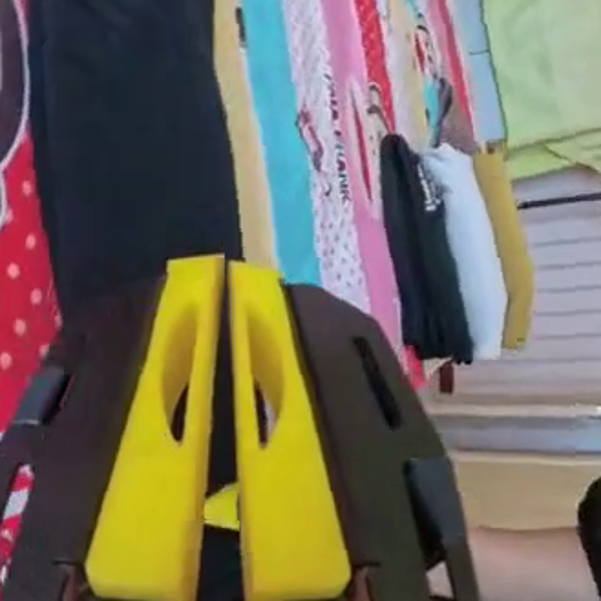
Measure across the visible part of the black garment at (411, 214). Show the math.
True size: about 28.9 cm
Endpoints: (395, 136), (441, 357)
Size in pixels = sqrt((441 - 395)^2 + (357 - 136)^2) = 226 px
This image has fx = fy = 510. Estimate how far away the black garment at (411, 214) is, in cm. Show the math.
Distance from the camera = focal length * true size / size in pixels = 510 * 28.9 / 226 = 65.2 cm
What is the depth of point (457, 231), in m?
0.618
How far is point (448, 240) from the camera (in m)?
0.625
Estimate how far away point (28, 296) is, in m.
0.226
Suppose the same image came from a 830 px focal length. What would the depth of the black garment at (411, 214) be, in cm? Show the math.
Distance from the camera = focal length * true size / size in pixels = 830 * 28.9 / 226 = 106.1 cm
